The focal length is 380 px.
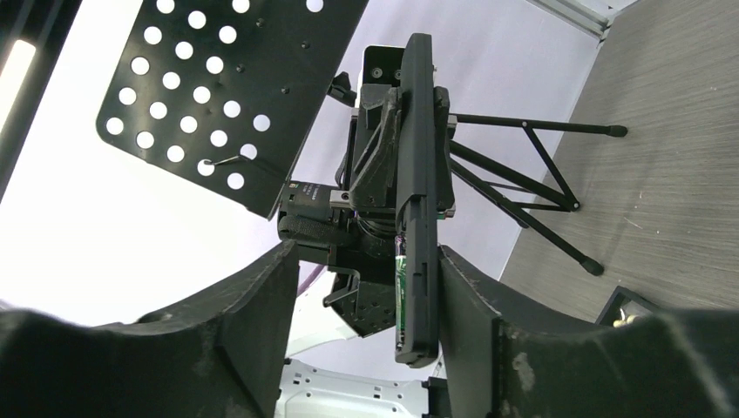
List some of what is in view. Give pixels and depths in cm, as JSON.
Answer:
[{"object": "remote control", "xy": [416, 174], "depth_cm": 14.2}, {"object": "perforated stand", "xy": [218, 87], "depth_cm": 49.2}]

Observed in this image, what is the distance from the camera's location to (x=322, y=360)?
79.4 centimetres

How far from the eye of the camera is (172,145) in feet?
1.624

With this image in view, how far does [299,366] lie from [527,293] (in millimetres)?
389

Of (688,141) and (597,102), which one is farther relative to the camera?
(597,102)

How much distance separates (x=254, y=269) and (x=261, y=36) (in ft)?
1.517

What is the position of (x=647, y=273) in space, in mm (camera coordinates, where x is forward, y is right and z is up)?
(434, 321, -73)

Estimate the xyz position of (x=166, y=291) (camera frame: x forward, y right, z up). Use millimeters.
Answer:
(746, -410, -162)

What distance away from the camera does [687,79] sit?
1.626 feet

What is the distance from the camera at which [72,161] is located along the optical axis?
706mm

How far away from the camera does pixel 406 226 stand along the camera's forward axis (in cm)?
14.3

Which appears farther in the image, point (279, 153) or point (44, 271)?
point (44, 271)

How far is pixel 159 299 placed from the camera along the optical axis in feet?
2.447

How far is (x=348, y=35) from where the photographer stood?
0.485m

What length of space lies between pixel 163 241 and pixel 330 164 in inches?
14.30

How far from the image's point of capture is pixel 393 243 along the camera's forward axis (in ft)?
1.008

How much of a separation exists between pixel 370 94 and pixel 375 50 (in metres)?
0.064
